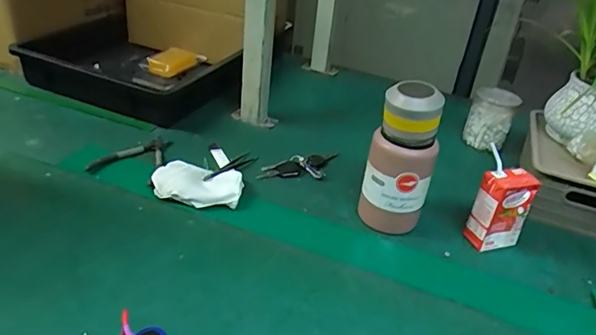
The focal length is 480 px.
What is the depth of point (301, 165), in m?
0.783
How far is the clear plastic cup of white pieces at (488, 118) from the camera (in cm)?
92.3
